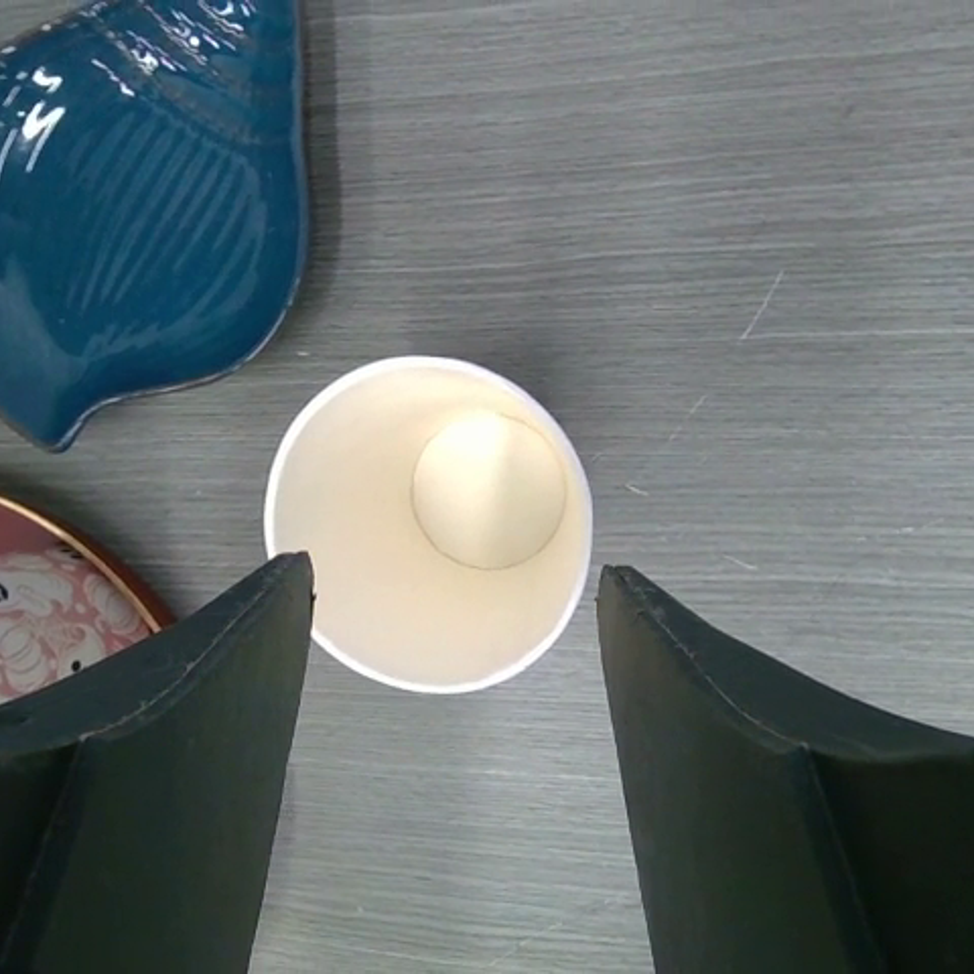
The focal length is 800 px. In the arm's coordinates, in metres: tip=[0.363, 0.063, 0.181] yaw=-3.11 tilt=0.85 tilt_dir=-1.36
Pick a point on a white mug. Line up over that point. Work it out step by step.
White mug: at (429, 485)
Where the gripper would land: (539, 518)
Gap right in the picture ≈ -0.044 m
Gap up in the picture ≈ 0.011 m
Picture right, in the arm's axes = (cos(yaw), sin(yaw)) = (cos(-3.11), sin(-3.11)) = (-1.000, -0.032)
Picture up, in the arm's axes = (-sin(yaw), cos(yaw)) = (0.032, -1.000)
Move = gap right × picture right + gap up × picture up = -0.044 × (-1.000, -0.032) + 0.011 × (0.032, -1.000) = (0.044, -0.010) m
Goal = tip + move = (0.363, 0.063) + (0.044, -0.010) = (0.407, 0.053) m
Length of the move = √(0.044² + (-0.010)²) = 0.045 m
Lined up to begin with (within 0.02 m)? 0.045 ≥ 0.02, so no
